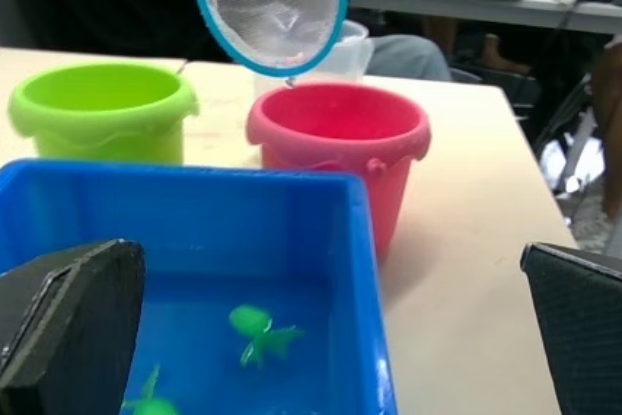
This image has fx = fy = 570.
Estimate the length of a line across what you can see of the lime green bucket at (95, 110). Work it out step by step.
Real span ~ 10.5 cm
Edges: (9, 106), (185, 115)
Span in pixels = sqrt((185 - 9)**2 + (115 - 106)**2) = 176 px
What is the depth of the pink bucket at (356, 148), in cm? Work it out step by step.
Real span ~ 9.8 cm
Edges: (281, 88), (404, 186)
Span in pixels = sqrt((404 - 281)**2 + (186 - 88)**2) = 157 px
Distance = focal length * real span / span in pixels = 570 * 9.8 / 157 = 35.6 cm
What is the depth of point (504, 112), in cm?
60.5
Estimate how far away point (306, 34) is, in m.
0.334
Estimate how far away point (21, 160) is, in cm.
30.2
